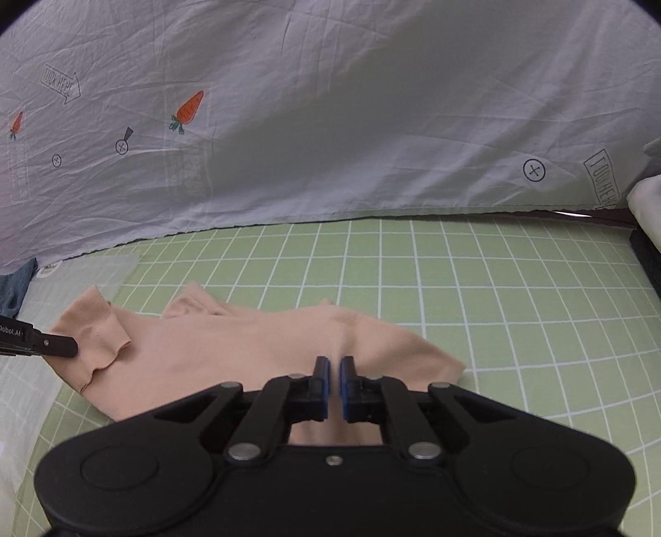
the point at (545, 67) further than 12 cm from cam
yes
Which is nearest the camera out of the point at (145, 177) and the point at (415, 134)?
the point at (415, 134)
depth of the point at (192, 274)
around 34.0 cm
